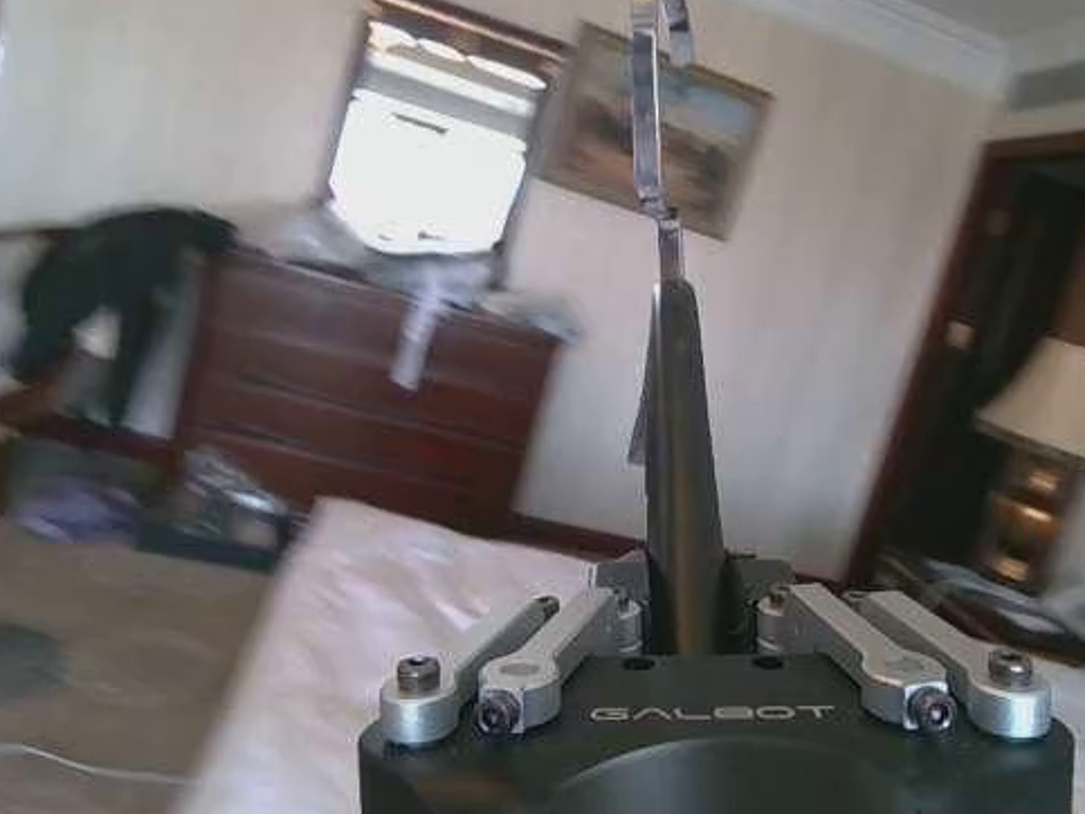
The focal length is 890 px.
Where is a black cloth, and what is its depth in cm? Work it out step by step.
Pixel: (117, 261)
Edge pixels: (43, 252), (160, 324)
Span in pixels = sqrt((160 - 43)^2 + (324 - 252)^2) = 137 px
Physical span ≈ 37.5 cm
Depth = focal length * physical span / span in pixels = 890 * 37.5 / 137 = 243.6 cm
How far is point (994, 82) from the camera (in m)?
3.770
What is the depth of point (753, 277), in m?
3.694
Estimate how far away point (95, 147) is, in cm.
309.2
